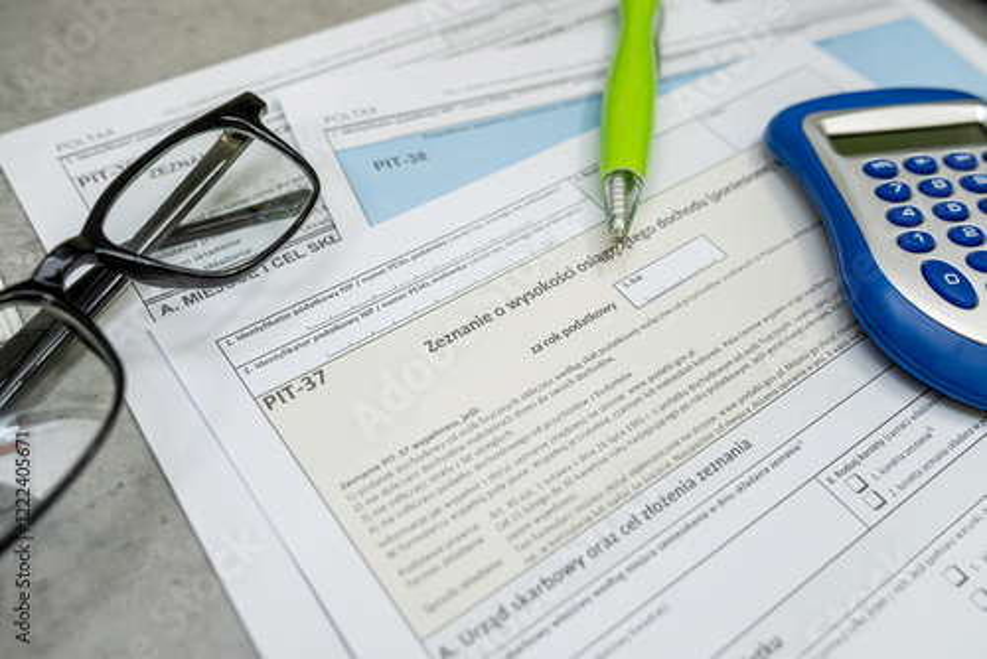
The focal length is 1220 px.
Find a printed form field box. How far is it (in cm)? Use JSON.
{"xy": [670, 271], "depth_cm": 31.2}
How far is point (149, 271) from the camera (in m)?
0.279
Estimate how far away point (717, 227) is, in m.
0.322
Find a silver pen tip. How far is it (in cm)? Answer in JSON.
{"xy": [620, 204], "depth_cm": 31.0}
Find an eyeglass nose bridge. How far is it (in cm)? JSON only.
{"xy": [64, 263], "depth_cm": 27.4}
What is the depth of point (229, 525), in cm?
26.5
